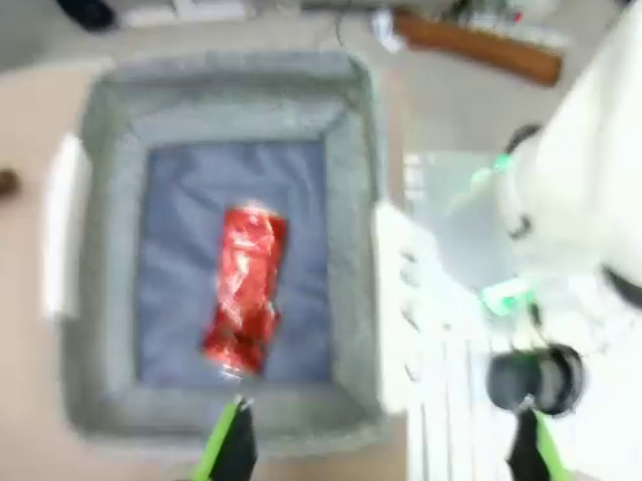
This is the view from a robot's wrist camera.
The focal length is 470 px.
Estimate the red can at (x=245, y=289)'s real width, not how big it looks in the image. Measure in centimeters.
4.2 cm.
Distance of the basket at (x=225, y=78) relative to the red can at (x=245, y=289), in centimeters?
16.8 cm.
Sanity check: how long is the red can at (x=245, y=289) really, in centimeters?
12.5 cm.
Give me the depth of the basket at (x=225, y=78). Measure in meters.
0.330 m.
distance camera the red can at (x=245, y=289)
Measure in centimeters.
33.6 cm.
